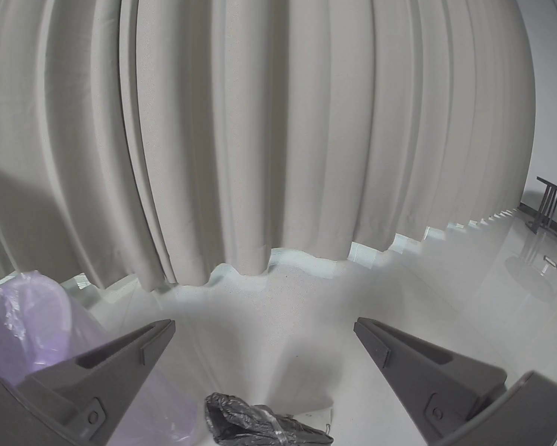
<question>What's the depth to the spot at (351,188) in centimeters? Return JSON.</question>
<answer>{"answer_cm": 44.6}</answer>
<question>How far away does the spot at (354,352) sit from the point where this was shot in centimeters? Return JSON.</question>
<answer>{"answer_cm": 31.4}</answer>
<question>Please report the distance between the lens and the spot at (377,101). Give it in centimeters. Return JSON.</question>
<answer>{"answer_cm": 39.8}</answer>
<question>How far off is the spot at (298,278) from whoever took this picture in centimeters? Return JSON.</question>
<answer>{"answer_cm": 51.0}</answer>
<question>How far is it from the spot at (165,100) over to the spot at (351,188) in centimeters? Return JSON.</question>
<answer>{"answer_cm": 42.1}</answer>
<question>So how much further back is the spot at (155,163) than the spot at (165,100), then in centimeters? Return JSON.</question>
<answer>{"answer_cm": 4.0}</answer>
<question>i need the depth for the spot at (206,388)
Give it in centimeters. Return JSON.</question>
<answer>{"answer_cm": 24.1}</answer>
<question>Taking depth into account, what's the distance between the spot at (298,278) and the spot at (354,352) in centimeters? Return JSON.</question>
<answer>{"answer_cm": 23.8}</answer>
